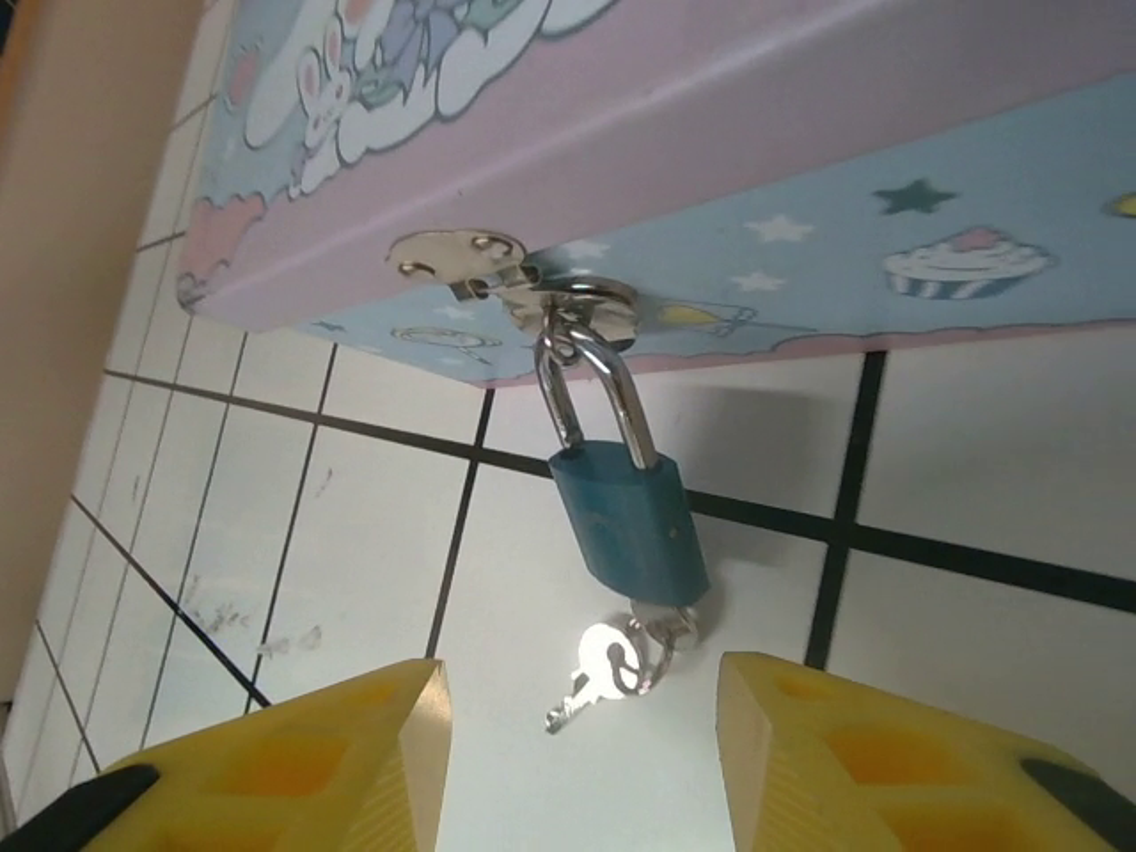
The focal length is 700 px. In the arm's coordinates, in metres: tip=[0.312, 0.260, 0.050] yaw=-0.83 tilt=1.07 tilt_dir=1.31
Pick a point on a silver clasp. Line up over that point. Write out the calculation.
Silver clasp: at (506, 267)
Where the gripper would land: (740, 691)
Error right in the image ≈ 0.011 m, ignoring height (the point only appears left of the landing spot because of the viewpoint)
Error up in the image ≈ 0.051 m
Image right, in the arm's axes = (cos(yaw), sin(yaw)) = (cos(-0.83), sin(-0.83)) = (0.675, -0.738)
Image up, in the arm's axes = (-sin(yaw), cos(yaw)) = (0.738, 0.675)
Move = error right × image right + error up × image up = 0.011 × (0.675, -0.738) + 0.051 × (0.738, 0.675) = (0.045, 0.026) m
Goal = tip + move = (0.312, 0.260) + (0.045, 0.026) = (0.357, 0.286) m
Distance to move = √(0.045² + 0.026²) = 0.052 m
Lined up before the move (within 0.02 m)? 0.052 ≥ 0.02, so no
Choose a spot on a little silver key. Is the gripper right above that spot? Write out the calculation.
Little silver key: at (613, 666)
Where the gripper would land: (740, 691)
Error right in the image ≈ -0.027 m
Error up in the image ≈ 0.006 m
Image right, in the arm's axes = (cos(yaw), sin(yaw)) = (cos(-0.83), sin(-0.83)) = (0.675, -0.738)
Image up, in the arm's axes = (-sin(yaw), cos(yaw)) = (0.738, 0.675)
Move = error right × image right + error up × image up = -0.027 × (0.675, -0.738) + 0.006 × (0.738, 0.675) = (-0.014, 0.024) m
Goal = tip + move = (0.312, 0.260) + (-0.014, 0.024) = (0.298, 0.284) m
Distance to move = √((-0.014)² + 0.024²) = 0.028 m
Lined up (within 0.02 m)? 0.028 ≥ 0.02, so no
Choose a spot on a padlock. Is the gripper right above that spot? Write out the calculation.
Padlock: at (622, 524)
Where the gripper would land: (740, 691)
Error right in the image ≈ 0.000 m
Error up in the image ≈ 0.025 m
Image right, in the arm's axes = (cos(yaw), sin(yaw)) = (cos(-0.83), sin(-0.83)) = (0.675, -0.738)
Image up, in the arm's axes = (-sin(yaw), cos(yaw)) = (0.738, 0.675)
Move = error right × image right + error up × image up = 0.000 × (0.675, -0.738) + 0.025 × (0.738, 0.675) = (0.018, 0.017) m
Goal = tip + move = (0.312, 0.260) + (0.018, 0.017) = (0.330, 0.277) m
Distance to move = √(0.018² + 0.017²) = 0.025 m
Lined up (within 0.02 m)? 0.025 ≥ 0.02, so no
